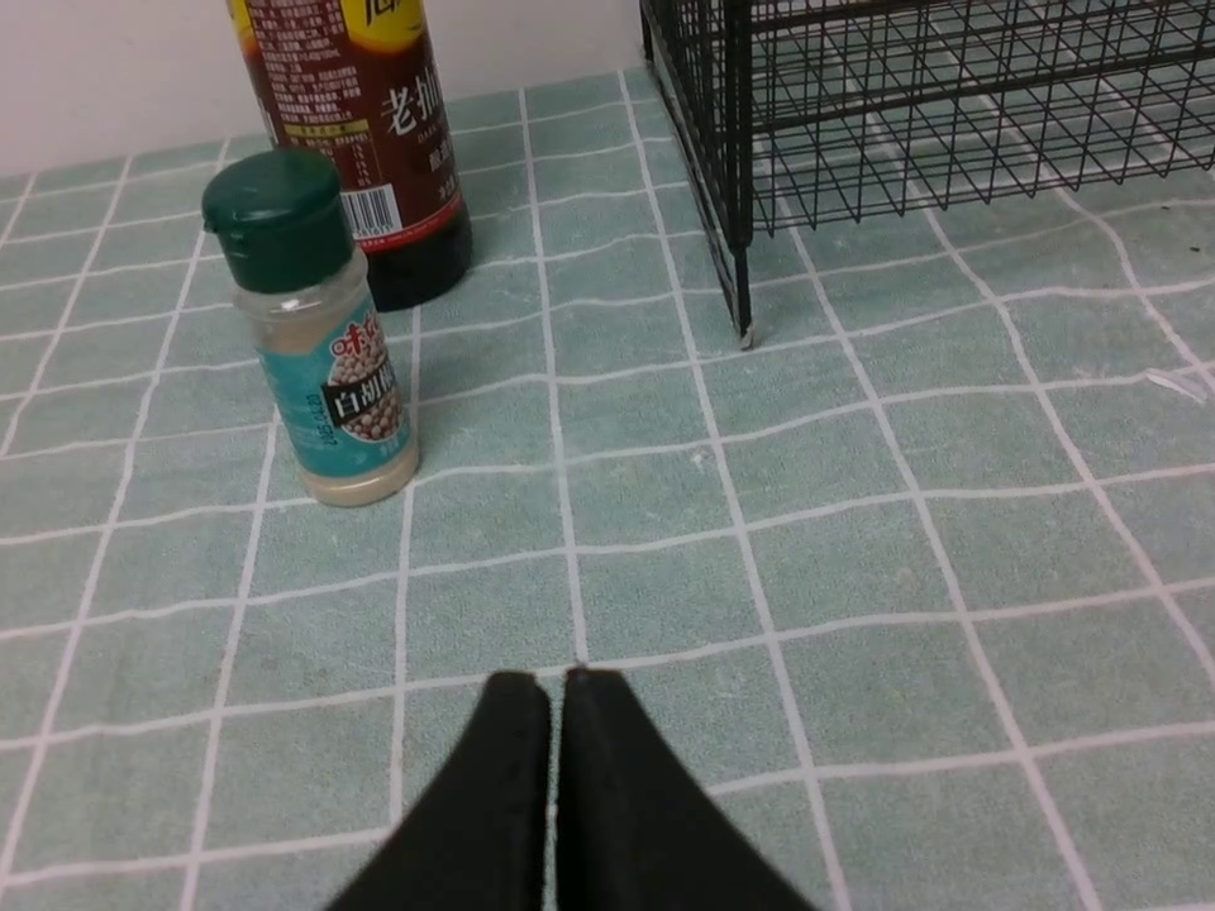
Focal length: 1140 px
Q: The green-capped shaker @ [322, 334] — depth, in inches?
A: 12.2 in
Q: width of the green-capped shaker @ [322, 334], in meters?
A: 0.034 m
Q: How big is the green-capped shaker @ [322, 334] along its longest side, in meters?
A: 0.106 m
